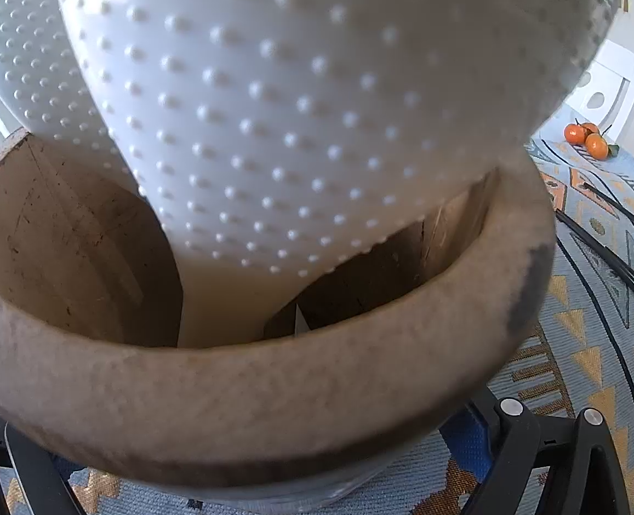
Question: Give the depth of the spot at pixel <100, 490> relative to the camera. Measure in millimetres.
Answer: Approximately 92 millimetres.

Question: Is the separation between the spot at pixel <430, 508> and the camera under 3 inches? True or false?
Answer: false

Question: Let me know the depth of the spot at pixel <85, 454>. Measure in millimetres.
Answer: Approximately 27 millimetres.

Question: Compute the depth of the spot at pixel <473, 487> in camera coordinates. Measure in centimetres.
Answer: That's 10 centimetres.

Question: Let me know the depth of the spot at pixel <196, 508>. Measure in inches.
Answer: Estimated at 4 inches.

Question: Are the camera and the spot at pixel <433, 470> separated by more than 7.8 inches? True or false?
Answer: false

